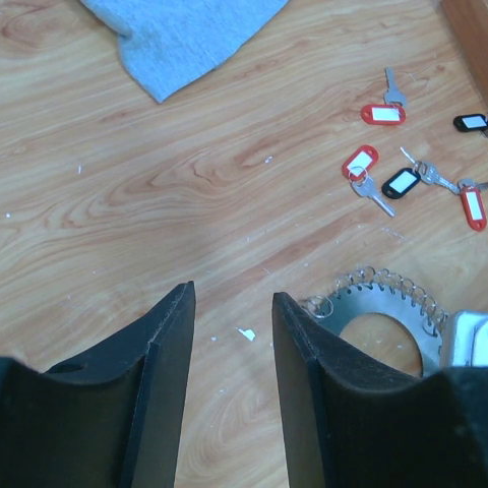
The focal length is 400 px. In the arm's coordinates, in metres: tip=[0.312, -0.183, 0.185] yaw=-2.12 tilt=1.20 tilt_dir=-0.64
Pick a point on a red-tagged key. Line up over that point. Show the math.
Red-tagged key: at (374, 114)
Going straight down, the gripper lands at: (182, 337)
Error right in the picture ≈ 0.181 m
Error up in the picture ≈ 0.233 m
Picture right, in the arm's axes = (cos(yaw), sin(yaw)) = (cos(-2.12), sin(-2.12)) = (-0.522, -0.853)
Picture up, in the arm's axes = (-sin(yaw), cos(yaw)) = (0.853, -0.522)
Move = error right × picture right + error up × picture up = 0.181 × (-0.522, -0.853) + 0.233 × (0.853, -0.522) = (0.104, -0.276) m
Goal = tip + move = (0.312, -0.183) + (0.104, -0.276) = (0.416, -0.459) m
Distance to move = √(0.104² + (-0.276)²) = 0.295 m
Lined up before moving (within 0.02 m)? 0.295 ≥ 0.02, so no
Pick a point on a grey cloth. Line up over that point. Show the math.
Grey cloth: at (173, 41)
Going straight down, the gripper lands at: (182, 337)
Error right in the picture ≈ -0.029 m
Error up in the picture ≈ 0.253 m
Picture right, in the arm's axes = (cos(yaw), sin(yaw)) = (cos(-2.12), sin(-2.12)) = (-0.522, -0.853)
Picture up, in the arm's axes = (-sin(yaw), cos(yaw)) = (0.853, -0.522)
Move = error right × picture right + error up × picture up = -0.029 × (-0.522, -0.853) + 0.253 × (0.853, -0.522) = (0.231, -0.107) m
Goal = tip + move = (0.312, -0.183) + (0.231, -0.107) = (0.543, -0.290) m
Distance to move = √(0.231² + (-0.107)²) = 0.255 m
Lined up before moving (within 0.02 m)? 0.255 ≥ 0.02, so no
